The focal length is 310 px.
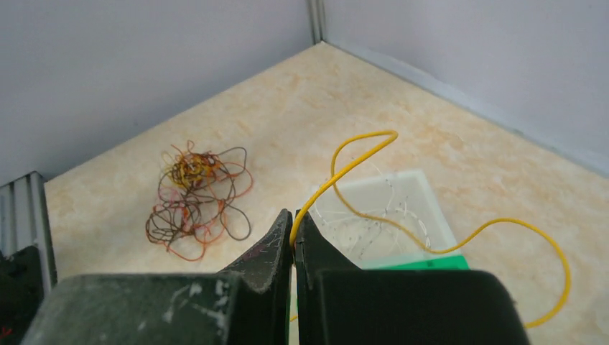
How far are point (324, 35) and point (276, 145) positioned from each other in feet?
1.375

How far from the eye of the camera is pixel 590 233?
385 mm

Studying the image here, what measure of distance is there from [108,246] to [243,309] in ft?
1.778

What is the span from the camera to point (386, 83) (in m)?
0.650

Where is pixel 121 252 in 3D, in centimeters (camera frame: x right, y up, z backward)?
(-28.0, -11.9, -47.0)

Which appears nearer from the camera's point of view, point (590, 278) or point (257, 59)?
point (590, 278)

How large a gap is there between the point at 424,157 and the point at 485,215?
0.130m

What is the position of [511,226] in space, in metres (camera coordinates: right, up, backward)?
(0.273, -0.069, -0.405)

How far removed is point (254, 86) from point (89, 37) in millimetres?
322

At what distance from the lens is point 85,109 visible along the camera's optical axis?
620 millimetres

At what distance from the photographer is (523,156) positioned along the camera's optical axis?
47.6 cm

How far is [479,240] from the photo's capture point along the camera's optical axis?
0.399 metres

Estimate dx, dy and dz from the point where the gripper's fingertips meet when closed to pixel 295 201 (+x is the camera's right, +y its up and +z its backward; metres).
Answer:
(-0.010, -0.021, -0.335)

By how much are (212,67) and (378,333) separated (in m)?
0.780

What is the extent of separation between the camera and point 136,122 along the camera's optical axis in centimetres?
69.3

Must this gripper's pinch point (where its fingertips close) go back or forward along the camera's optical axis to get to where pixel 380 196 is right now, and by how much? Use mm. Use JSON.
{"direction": "forward", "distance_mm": 255}

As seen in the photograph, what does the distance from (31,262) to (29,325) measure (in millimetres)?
104

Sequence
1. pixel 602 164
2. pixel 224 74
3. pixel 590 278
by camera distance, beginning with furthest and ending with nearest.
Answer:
1. pixel 224 74
2. pixel 602 164
3. pixel 590 278

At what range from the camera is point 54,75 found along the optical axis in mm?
561

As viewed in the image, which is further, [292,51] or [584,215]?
[292,51]

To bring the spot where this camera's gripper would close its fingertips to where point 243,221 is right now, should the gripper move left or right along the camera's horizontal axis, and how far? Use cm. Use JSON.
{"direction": "left", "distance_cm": 8.9}

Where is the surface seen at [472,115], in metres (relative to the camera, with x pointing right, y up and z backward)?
(0.300, 0.106, -0.552)

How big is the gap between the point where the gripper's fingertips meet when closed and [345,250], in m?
0.283

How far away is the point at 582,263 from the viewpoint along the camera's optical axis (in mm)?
363

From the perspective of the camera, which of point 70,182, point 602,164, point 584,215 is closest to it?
point 584,215

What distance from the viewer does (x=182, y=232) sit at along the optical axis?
18.66 inches

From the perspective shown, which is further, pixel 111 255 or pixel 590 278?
pixel 111 255
